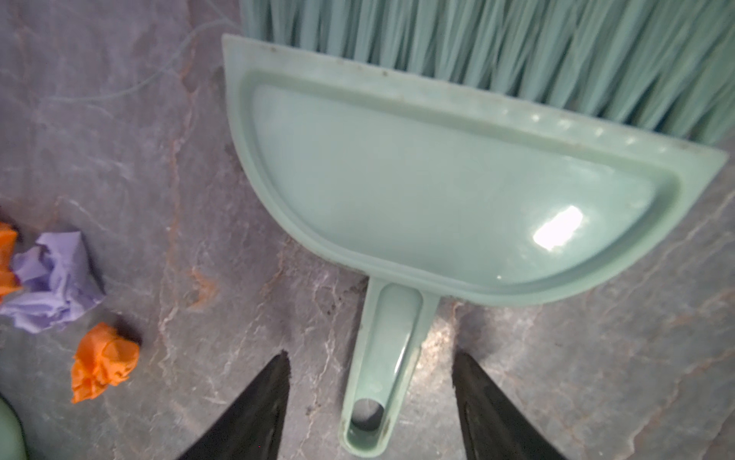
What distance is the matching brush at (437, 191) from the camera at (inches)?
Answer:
That's 2.9 inches.
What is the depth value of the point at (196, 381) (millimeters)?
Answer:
Looks like 120 millimeters.
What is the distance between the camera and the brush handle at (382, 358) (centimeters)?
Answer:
9.6 centimeters, roughly.
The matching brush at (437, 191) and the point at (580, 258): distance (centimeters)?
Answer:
Estimated: 4.4 centimeters.
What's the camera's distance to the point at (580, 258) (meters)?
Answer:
0.073 meters from the camera.
